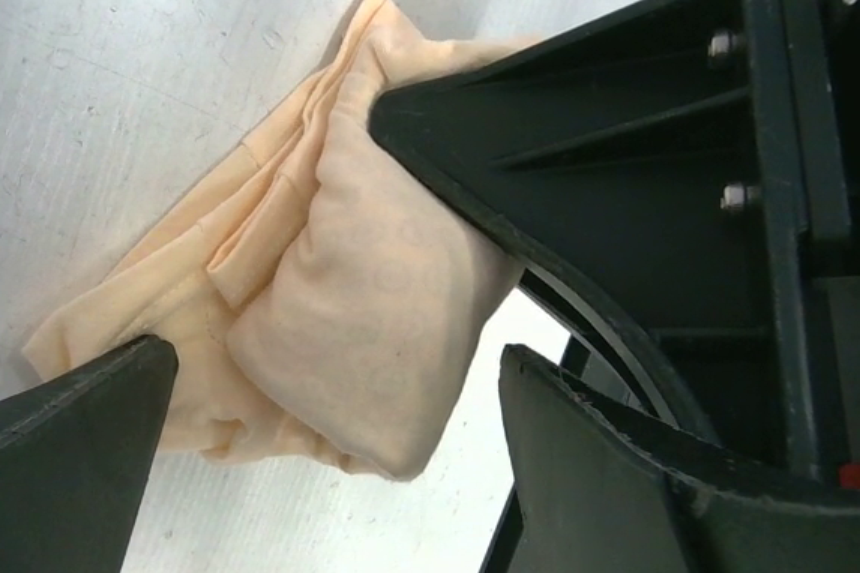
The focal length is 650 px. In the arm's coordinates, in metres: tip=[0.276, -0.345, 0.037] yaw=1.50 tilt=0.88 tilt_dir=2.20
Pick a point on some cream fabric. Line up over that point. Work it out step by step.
Cream fabric: pixel (318, 287)
Where the gripper would land: (326, 355)
Offset right in the picture ≈ -0.003 m
Offset up in the picture ≈ 0.019 m
Picture right, in the arm's axes = (cos(yaw), sin(yaw)) = (cos(1.50), sin(1.50)) = (0.071, 0.997)
Picture up, in the arm's axes = (-sin(yaw), cos(yaw)) = (-0.997, 0.071)
Move = offset right · picture right + offset up · picture up = -0.003 · (0.071, 0.997) + 0.019 · (-0.997, 0.071) = (-0.019, -0.002) m
New position = tip + move = (0.276, -0.345) + (-0.019, -0.002) = (0.257, -0.347) m
Distance to move = √((-0.019)² + (-0.002)²) = 0.019 m
Lined up before the move (within 0.02 m)? 0.019 < 0.02, so yes
